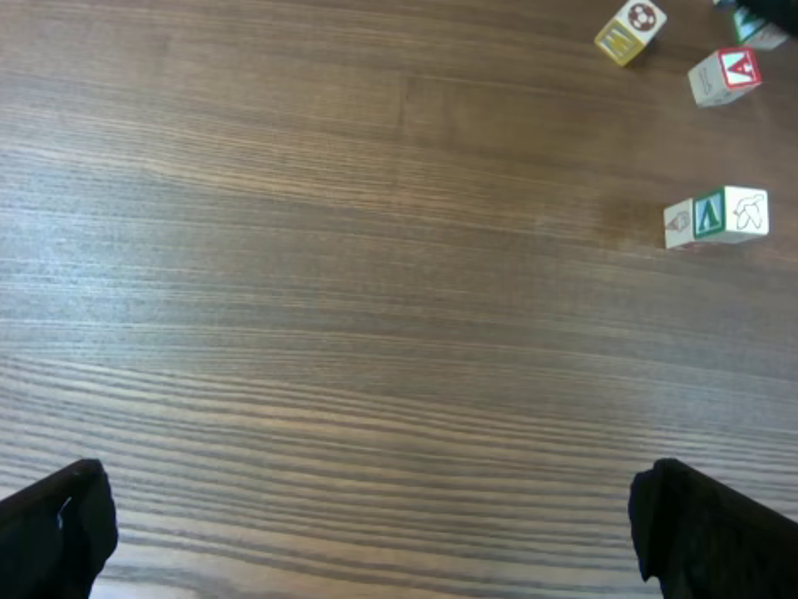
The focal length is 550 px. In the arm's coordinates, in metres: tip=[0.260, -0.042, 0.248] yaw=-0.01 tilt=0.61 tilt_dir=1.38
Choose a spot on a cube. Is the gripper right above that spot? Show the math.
Cube: at (723, 77)
Going straight down, the gripper lands at: (327, 404)
Gap right in the picture: about 0.275 m
Gap up in the picture: about 0.233 m
Picture right, in the arm's axes = (cos(yaw), sin(yaw)) = (cos(-0.01), sin(-0.01)) = (1.000, -0.010)
Picture up, in the arm's axes = (-sin(yaw), cos(yaw)) = (0.010, 1.000)
Move = gap right * picture right + gap up * picture up = 0.275 * (1.000, -0.010) + 0.233 * (0.010, 1.000) = (0.277, 0.230) m
Goal = tip + move = (0.260, -0.042) + (0.277, 0.230) = (0.537, 0.188) m
Distance to move = sqrt(0.277^2 + 0.230^2) = 0.360 m
Lined up (within 0.02 m)? 0.360 >= 0.02, so no
